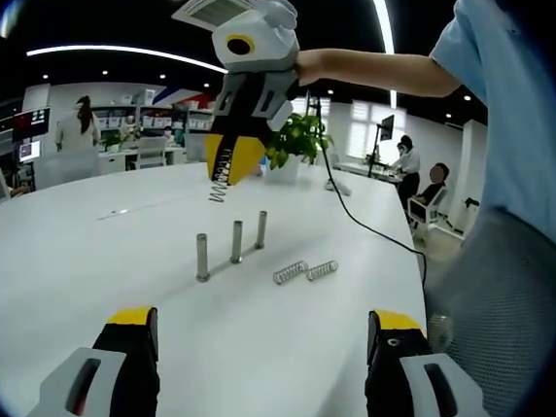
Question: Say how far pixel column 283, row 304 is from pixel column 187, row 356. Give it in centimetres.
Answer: Approx. 11.3 centimetres

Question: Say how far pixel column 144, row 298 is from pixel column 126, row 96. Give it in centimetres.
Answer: Approx. 599.7 centimetres

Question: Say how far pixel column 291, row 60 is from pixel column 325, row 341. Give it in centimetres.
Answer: Approx. 27.2 centimetres

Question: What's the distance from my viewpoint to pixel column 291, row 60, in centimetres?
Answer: Approx. 16.7 centimetres

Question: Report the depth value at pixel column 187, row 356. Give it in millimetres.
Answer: Approx. 121 millimetres

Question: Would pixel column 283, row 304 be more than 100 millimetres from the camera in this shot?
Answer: Yes

